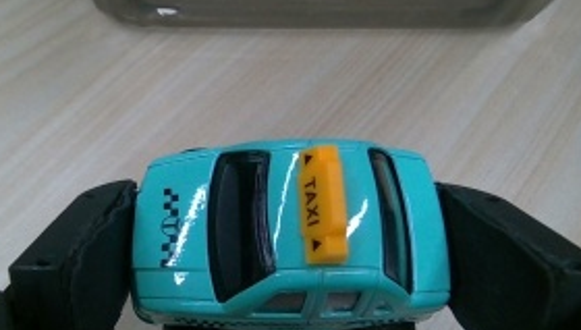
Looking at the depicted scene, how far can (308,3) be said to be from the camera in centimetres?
20.3

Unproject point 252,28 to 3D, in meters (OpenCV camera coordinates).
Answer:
(-0.017, -0.058, 0.194)

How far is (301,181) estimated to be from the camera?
8.1cm

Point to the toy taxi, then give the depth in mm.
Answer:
(289, 239), 77 mm

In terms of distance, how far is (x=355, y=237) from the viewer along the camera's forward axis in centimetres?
7.9

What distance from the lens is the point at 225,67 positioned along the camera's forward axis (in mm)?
182

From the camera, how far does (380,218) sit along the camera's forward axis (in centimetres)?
8.3

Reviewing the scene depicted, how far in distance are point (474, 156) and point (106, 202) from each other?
0.141 meters

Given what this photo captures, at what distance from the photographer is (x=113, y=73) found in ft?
0.570

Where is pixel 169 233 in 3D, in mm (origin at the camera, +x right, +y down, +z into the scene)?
(-23, 13, 82)

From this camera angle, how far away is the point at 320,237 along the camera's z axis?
7.5cm

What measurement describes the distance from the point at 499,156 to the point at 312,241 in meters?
0.129

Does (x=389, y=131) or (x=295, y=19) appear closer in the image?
(x=389, y=131)

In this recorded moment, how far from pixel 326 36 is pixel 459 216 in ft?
0.414

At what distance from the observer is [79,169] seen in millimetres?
153

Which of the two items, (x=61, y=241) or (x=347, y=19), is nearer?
(x=61, y=241)

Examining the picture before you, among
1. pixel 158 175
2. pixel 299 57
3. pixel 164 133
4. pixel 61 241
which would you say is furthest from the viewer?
pixel 299 57

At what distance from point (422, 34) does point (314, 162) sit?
0.145m
